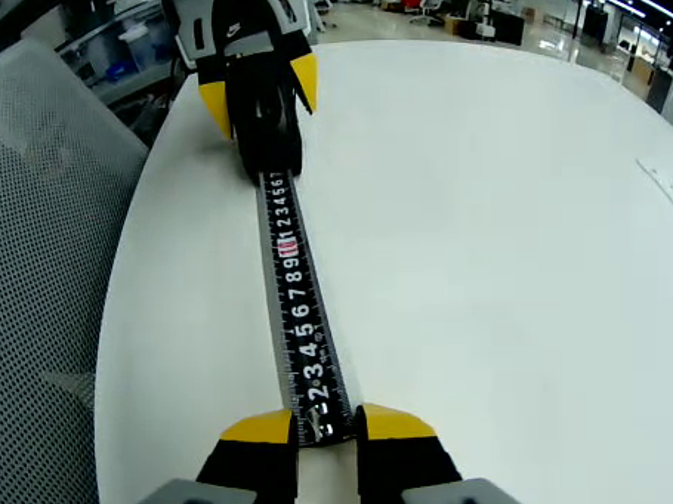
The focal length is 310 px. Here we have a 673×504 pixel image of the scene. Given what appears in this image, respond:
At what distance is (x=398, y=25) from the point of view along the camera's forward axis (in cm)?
346.3

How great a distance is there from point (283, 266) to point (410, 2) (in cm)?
533.5

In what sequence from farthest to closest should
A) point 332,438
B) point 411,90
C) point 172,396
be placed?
point 411,90, point 172,396, point 332,438

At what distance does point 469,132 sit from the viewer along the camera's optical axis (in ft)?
0.87

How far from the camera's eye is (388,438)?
8.2cm

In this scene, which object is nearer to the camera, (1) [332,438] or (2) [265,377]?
(1) [332,438]

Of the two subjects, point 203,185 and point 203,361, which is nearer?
point 203,361

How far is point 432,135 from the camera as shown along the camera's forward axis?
260mm

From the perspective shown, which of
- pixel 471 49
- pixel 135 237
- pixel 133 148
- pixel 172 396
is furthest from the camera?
pixel 471 49

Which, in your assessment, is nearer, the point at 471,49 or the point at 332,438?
the point at 332,438

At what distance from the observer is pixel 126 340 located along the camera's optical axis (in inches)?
5.79

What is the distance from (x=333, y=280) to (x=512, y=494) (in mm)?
145

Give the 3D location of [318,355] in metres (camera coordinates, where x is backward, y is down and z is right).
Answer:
(-0.128, 0.044, -0.007)

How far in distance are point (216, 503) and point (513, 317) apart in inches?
6.24

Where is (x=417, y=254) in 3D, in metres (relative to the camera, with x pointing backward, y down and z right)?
(-0.176, 0.002, 0.047)

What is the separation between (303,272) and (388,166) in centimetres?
11.9

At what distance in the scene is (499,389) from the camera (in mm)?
124

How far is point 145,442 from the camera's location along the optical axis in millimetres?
111

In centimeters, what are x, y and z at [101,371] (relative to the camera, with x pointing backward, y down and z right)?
(-13.4, 6.9, -13.7)

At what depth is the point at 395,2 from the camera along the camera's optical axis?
380.7cm

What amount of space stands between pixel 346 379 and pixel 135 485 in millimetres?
123

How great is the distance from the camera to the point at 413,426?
0.09 meters

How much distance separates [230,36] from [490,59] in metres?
0.49
